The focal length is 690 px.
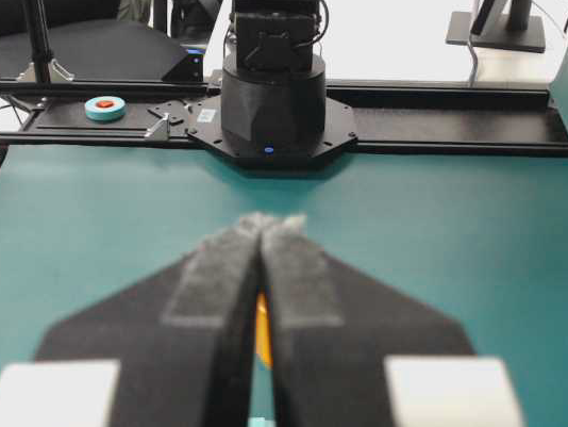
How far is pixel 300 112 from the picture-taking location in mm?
739

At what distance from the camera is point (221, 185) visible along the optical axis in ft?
2.365

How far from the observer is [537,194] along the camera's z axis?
73.9 centimetres

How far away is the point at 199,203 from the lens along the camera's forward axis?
0.690 metres

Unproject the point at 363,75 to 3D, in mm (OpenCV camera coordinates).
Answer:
(119, -207, 1038)

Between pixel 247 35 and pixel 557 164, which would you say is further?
pixel 557 164

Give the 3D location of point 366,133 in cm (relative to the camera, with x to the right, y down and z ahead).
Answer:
(9.9, -9.6, 83.6)

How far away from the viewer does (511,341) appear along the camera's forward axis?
0.545 metres

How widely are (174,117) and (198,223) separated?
8.79 inches

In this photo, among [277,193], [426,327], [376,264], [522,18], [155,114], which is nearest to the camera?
[426,327]

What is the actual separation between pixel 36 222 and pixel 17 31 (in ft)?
4.215

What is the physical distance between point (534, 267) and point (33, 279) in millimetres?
439

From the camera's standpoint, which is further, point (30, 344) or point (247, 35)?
point (247, 35)

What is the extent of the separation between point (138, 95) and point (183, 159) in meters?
0.184

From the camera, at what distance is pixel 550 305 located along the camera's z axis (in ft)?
1.916

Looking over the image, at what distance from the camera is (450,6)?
54.52 inches

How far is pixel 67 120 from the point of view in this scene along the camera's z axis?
0.833m

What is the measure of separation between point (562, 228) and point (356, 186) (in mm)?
207

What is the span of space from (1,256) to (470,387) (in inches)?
23.02

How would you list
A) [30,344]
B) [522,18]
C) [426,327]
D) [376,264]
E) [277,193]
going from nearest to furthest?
[426,327]
[30,344]
[376,264]
[277,193]
[522,18]

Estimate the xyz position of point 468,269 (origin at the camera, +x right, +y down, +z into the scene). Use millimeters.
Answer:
(164, 50, 620)

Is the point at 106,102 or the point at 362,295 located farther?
the point at 106,102

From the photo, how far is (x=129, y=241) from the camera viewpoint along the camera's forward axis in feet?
2.063
